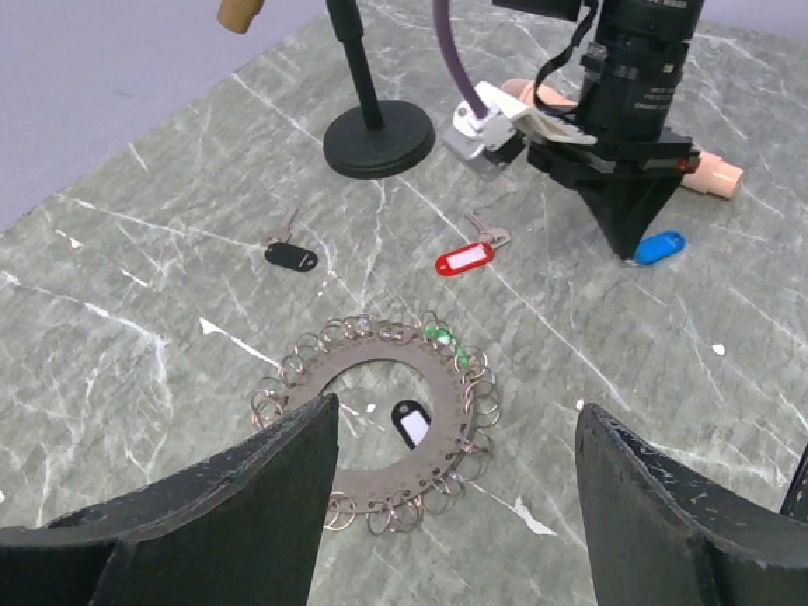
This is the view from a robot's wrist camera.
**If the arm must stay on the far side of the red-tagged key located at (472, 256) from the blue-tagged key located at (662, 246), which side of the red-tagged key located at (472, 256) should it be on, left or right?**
left

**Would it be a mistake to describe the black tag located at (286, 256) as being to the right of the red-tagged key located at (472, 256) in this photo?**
yes

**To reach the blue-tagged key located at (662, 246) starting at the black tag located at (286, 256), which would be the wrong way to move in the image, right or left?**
left

